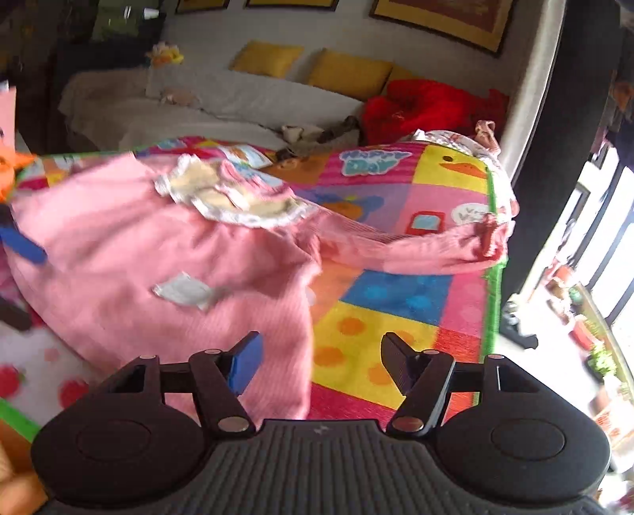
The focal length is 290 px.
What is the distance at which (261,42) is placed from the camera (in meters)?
1.28

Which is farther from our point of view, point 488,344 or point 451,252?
point 451,252

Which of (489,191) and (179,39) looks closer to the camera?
(489,191)

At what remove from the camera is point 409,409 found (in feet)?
0.20

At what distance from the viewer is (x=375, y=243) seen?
0.885 feet

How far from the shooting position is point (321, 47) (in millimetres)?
1208

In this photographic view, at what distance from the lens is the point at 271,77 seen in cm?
118.8

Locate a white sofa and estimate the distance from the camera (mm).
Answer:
(222, 103), 895 mm

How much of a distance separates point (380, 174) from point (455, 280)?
9.27 inches

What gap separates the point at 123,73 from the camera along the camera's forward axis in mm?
974

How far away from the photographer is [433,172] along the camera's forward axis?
39.6cm

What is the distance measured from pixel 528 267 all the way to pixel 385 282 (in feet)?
3.67

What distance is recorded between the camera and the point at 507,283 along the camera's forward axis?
1.08 metres

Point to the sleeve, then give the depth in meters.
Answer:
(416,246), 0.259 meters

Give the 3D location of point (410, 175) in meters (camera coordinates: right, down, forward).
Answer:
(0.129, -0.134, 0.398)

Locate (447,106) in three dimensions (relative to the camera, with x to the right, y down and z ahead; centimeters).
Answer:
(41.8, -53.8, 81.1)

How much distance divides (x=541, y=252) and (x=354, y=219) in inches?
42.60

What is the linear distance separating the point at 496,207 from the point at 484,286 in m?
0.16

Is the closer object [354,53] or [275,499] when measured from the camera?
[275,499]
